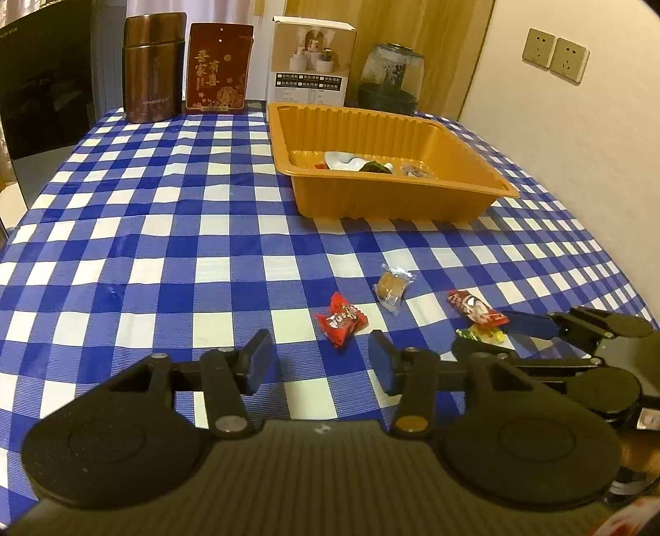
The camera depth at pixel (69,135) is 52 cm.
Along the camera's viewing axis, pixel (449,267) is 28 cm out.
The camera is separated from pixel (100,206) by 26 cm.
